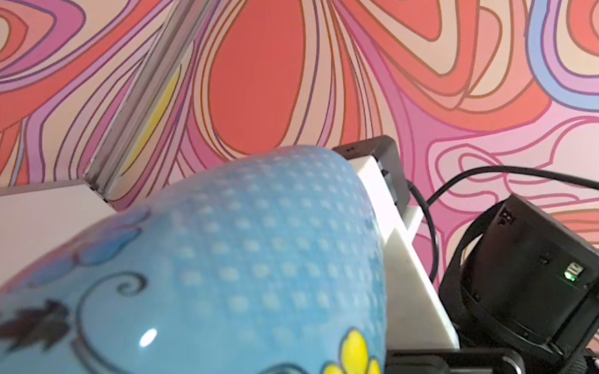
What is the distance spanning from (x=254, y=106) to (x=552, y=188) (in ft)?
1.473

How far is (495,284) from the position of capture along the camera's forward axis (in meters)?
0.219

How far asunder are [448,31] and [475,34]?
0.037m

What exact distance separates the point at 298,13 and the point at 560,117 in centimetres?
39.4

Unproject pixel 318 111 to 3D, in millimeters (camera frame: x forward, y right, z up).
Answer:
(701, 32, 106)

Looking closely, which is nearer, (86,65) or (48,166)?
(86,65)

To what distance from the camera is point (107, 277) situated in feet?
0.224

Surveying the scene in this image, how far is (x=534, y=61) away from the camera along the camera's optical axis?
596mm

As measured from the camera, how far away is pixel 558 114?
59.2cm

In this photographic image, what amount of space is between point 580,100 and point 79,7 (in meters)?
0.645

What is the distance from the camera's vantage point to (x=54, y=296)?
6.6cm

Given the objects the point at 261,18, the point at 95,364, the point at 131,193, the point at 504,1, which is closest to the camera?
the point at 95,364

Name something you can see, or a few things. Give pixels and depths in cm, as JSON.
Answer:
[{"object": "mug", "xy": [172, 355], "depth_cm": 6.1}]

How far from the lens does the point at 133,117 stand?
0.784m

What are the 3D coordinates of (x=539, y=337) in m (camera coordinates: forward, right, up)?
(0.215, 0.118, -0.069)

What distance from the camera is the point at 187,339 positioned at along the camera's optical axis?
0.062 metres

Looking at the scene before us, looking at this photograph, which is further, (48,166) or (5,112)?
(48,166)

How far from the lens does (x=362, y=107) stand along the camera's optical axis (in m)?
0.677
